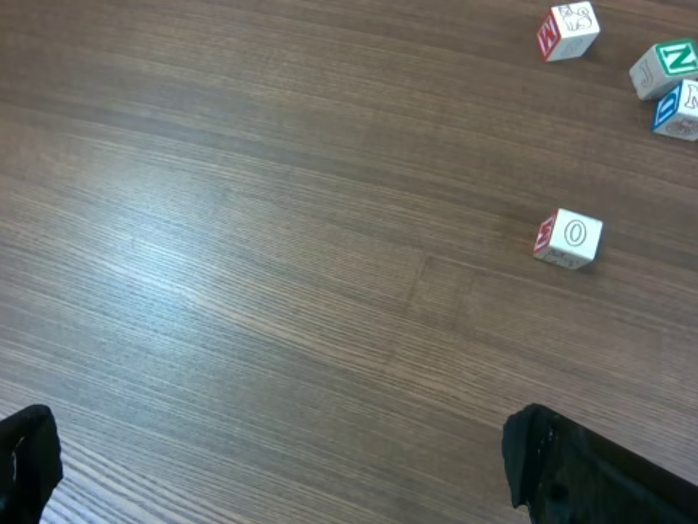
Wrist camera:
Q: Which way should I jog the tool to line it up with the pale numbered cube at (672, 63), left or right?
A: right
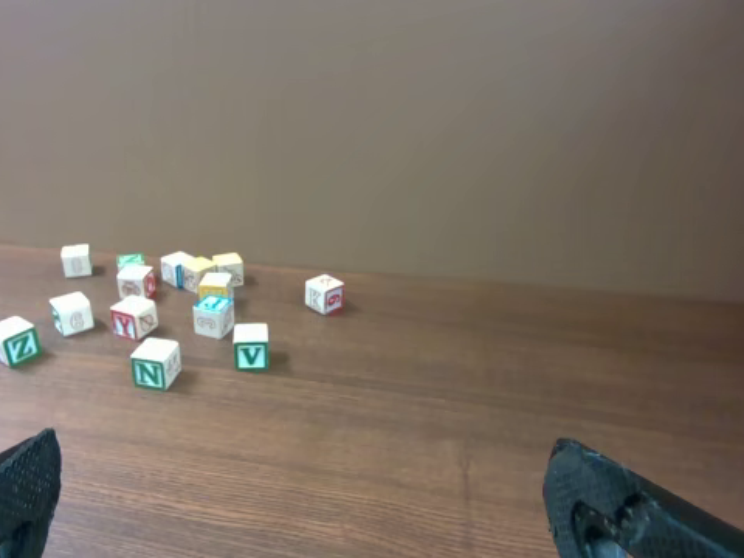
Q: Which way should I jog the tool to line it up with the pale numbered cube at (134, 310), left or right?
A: left
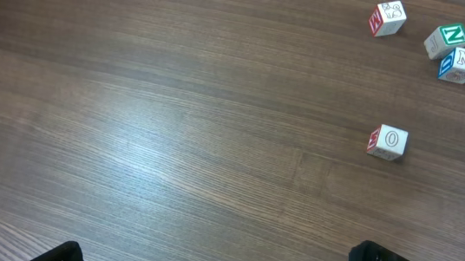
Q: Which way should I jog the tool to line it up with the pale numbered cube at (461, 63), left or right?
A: right
